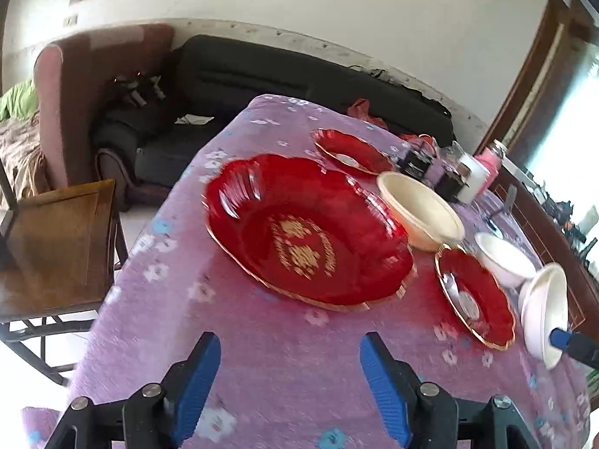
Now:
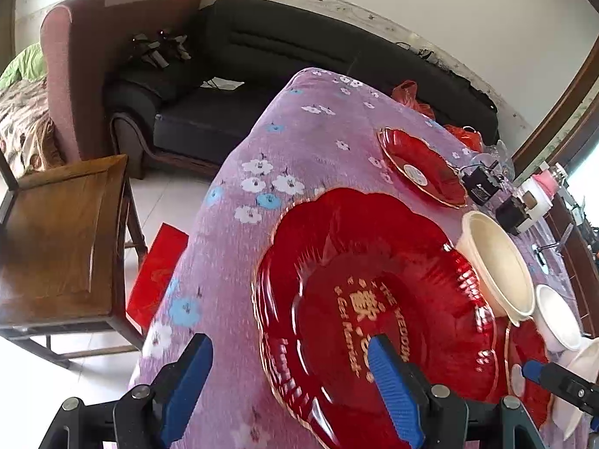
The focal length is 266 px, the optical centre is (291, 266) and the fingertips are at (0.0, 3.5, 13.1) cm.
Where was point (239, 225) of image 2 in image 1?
[201, 184]
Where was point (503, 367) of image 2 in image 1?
[439, 283]
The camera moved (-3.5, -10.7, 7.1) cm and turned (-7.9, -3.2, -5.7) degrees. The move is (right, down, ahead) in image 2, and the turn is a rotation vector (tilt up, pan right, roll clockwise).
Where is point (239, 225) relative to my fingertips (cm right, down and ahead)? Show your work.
In image 1: (201, 184)
Lens distortion: too large to triangulate
Estimated depth: about 19.5 cm
Right of the camera = (x - centre x) * depth / focal length = (239 - 291) * 19.5 / 266 = -3.8 cm
Down from the camera = (y - centre y) * depth / focal length = (225 - 266) * 19.5 / 266 = -3.0 cm
Offset = (right, down, depth) - fingertips = (-3.8, -3.0, 19.5) - (0.0, 3.5, 13.1) = (-3.8, -6.5, 6.4) cm
Between the fingers? no
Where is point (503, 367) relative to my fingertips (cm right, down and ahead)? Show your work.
In image 1: (439, 283)
Lens distortion: too large to triangulate
Estimated depth: about 19.7 cm
Right of the camera: about 22.3 cm
Down from the camera: about 10.6 cm
Offset = (right, down, depth) - fingertips = (22.3, 10.6, 19.7) - (0.0, 3.5, 13.1) = (22.3, 7.1, 6.6) cm
Between the fingers? no
